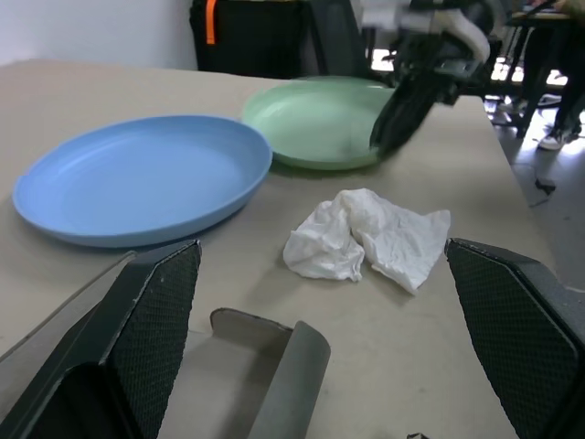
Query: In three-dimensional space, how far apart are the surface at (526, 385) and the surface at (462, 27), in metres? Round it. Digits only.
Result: 0.24
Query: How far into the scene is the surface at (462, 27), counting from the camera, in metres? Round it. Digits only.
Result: 0.23
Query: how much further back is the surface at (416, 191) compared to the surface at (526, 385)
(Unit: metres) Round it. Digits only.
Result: 0.24
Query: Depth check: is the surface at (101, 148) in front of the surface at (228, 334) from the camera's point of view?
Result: no
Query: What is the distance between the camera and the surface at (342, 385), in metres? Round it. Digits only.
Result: 0.17
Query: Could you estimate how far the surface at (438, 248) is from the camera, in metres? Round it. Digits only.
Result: 0.24
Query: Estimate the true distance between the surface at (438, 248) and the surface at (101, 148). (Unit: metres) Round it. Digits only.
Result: 0.31
